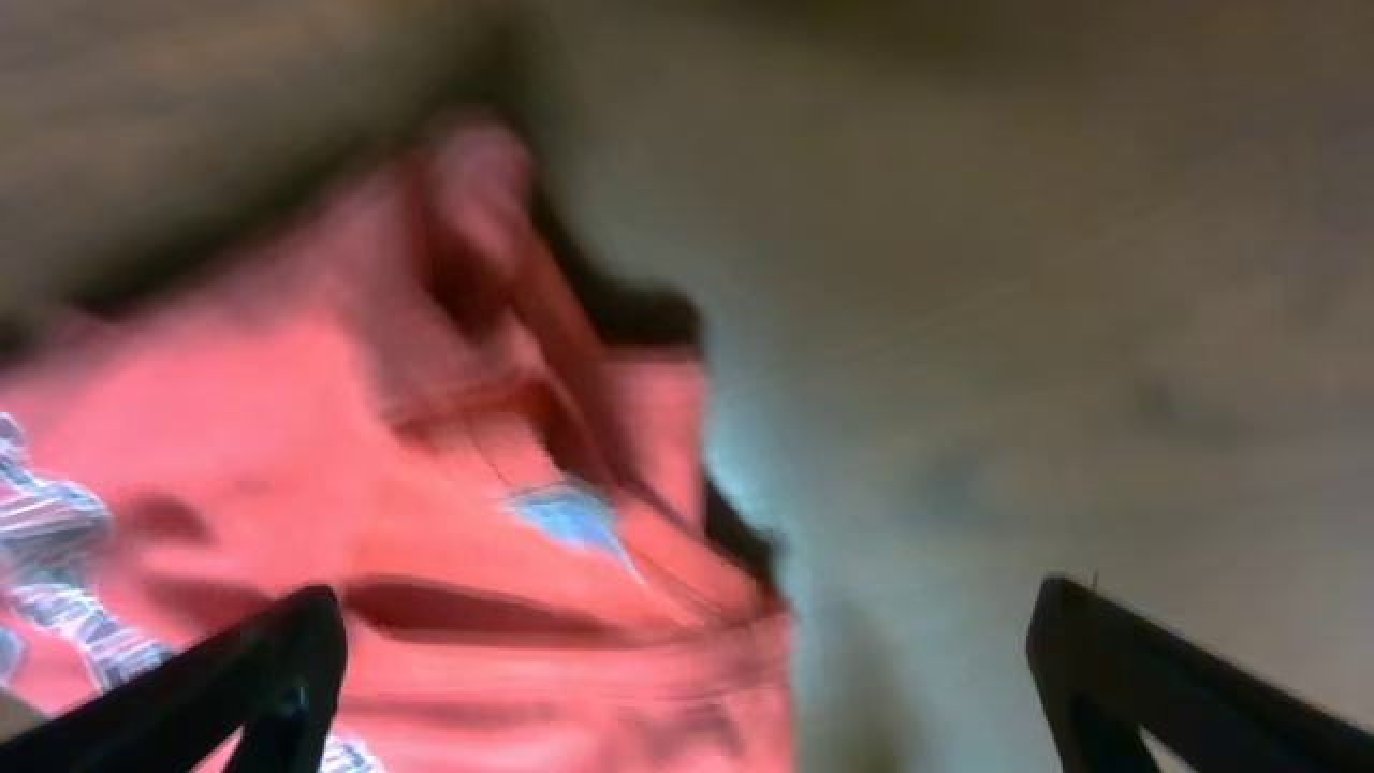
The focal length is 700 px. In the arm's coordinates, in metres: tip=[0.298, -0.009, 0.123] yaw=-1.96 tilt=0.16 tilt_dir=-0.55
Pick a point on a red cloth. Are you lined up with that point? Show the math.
Red cloth: at (308, 421)
Where the gripper would land: (672, 386)
Offset right in the picture ~ -0.097 m
Offset up in the picture ~ 0.000 m
Picture right, in the arm's axes = (cos(yaw), sin(yaw)) = (cos(-1.96), sin(-1.96)) = (-0.379, -0.925)
Picture up, in the arm's axes = (-sin(yaw), cos(yaw)) = (0.925, -0.379)
Move = offset right * picture right + offset up * picture up = -0.097 * (-0.379, -0.925) + 0.000 * (0.925, -0.379) = (0.037, 0.090) m
Goal = tip + move = (0.298, -0.009) + (0.037, 0.090) = (0.335, 0.081) m
Length of the move = sqrt(0.037**2 + 0.090**2) = 0.097 m
Lined up (within 0.02 m)? 0.097 >= 0.02, so no
